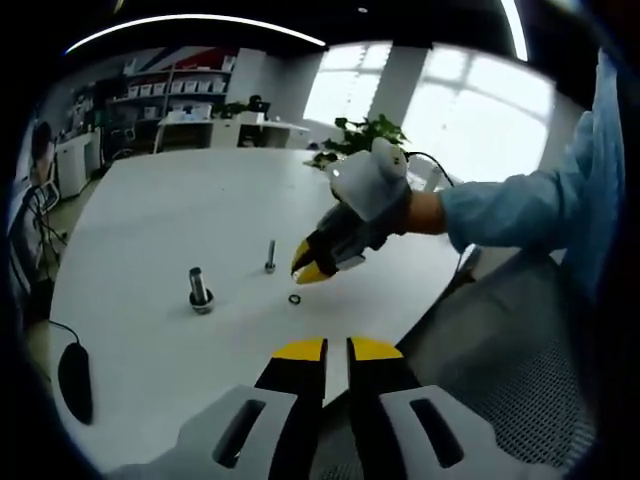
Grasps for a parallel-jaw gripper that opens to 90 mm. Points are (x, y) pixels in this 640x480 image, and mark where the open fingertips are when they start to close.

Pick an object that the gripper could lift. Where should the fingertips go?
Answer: [[256, 256], [284, 256]]

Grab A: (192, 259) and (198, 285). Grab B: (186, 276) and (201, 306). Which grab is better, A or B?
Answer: B

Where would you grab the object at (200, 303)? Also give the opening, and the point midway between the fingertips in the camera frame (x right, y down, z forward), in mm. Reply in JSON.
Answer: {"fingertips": [[186, 293], [209, 283]], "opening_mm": 37, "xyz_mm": [-177, 60, 233]}

